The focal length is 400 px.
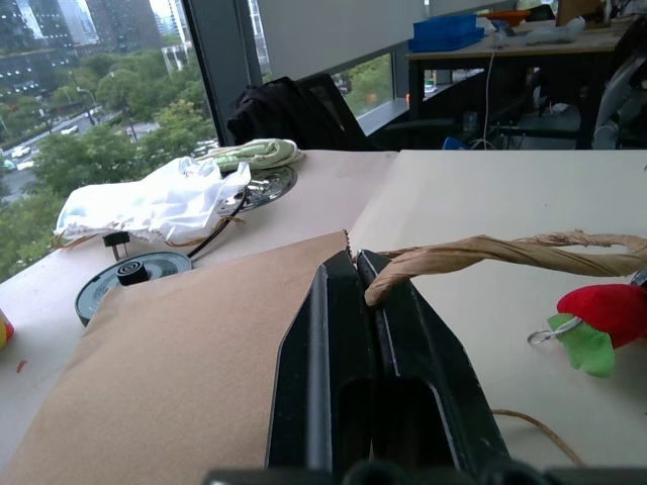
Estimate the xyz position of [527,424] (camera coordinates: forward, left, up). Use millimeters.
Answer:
(227, -118, -101)

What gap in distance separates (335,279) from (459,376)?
0.088 feet

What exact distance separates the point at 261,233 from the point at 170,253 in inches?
4.31

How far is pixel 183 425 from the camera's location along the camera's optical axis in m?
0.142

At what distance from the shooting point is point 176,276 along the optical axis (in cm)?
23.2

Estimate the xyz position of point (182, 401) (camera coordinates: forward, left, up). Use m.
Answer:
(0.148, 0.051, -0.057)

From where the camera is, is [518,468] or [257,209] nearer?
[518,468]

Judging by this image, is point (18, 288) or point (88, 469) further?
point (18, 288)

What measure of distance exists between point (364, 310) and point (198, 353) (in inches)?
4.57

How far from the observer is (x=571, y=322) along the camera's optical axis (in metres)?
0.260

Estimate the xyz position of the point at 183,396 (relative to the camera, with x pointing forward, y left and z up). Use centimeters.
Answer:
(15.0, 5.2, -5.5)

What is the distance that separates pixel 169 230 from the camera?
1.643 feet

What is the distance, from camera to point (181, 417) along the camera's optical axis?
0.144 m

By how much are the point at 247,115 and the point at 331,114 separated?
198 mm

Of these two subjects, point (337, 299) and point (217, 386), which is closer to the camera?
point (337, 299)

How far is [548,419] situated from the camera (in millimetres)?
228

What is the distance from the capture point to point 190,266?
41.3 centimetres

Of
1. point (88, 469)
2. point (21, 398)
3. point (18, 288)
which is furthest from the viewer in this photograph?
point (18, 288)

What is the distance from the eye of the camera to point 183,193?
0.541 meters

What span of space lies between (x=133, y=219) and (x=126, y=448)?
0.441 meters

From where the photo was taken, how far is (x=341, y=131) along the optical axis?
956mm

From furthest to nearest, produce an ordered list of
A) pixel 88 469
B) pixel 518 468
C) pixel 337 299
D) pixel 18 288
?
pixel 18 288, pixel 88 469, pixel 337 299, pixel 518 468

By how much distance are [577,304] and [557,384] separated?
0.055 metres
